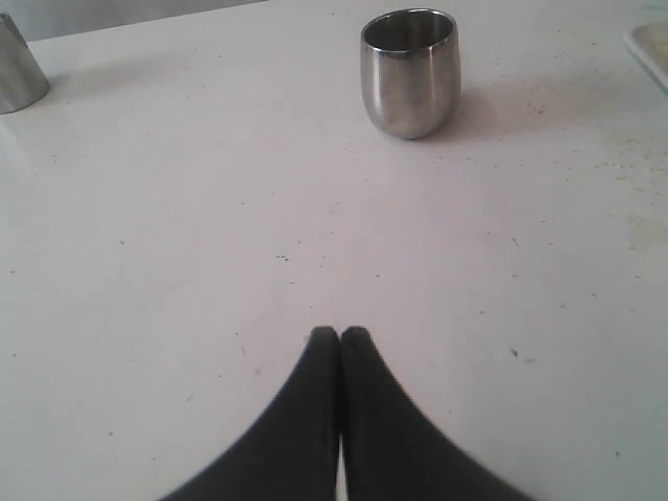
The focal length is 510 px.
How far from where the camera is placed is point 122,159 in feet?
1.65

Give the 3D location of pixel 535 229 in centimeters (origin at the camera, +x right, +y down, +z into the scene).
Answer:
(14.0, 0.1, 35.5)

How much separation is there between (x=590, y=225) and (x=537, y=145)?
101 mm

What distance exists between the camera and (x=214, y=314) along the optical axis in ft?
1.09

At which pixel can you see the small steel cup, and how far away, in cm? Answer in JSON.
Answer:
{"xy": [410, 71], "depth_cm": 41.0}

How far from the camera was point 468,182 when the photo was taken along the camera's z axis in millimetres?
404

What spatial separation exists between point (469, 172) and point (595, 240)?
109 mm

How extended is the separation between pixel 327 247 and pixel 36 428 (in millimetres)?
203

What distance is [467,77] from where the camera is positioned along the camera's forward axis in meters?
0.53

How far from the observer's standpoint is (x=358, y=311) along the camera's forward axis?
317 millimetres

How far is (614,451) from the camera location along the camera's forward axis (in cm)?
23.9

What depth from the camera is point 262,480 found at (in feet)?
0.21

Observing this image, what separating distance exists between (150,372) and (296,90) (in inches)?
14.08

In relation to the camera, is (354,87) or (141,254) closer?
(141,254)

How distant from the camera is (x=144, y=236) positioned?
0.41m

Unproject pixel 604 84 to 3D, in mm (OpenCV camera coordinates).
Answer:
(256, -134, 486)

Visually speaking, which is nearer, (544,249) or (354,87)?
(544,249)
